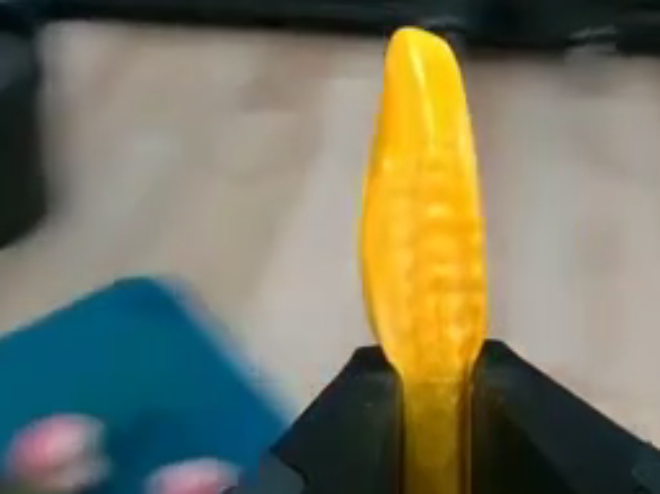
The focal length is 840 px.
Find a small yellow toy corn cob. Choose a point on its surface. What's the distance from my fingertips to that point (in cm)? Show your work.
Where the fingertips would meet: at (427, 382), depth ≈ 11.0 cm
Small yellow toy corn cob: at (425, 218), depth ≈ 10.2 cm
Ahead = object depth − fingertip depth = 10.2 − 11.0 = -0.8 cm
Right of the fingertips ≈ -0.1 cm
Down from the fingertips ≈ -2.1 cm
Total distance = √(ahead² + right² + down²) = √((-0.8)² + (-0.1)² + (-2.1)²) = 2.2 cm
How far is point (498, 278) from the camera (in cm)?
44.0
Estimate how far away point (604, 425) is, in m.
0.080
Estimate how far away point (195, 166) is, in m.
0.522
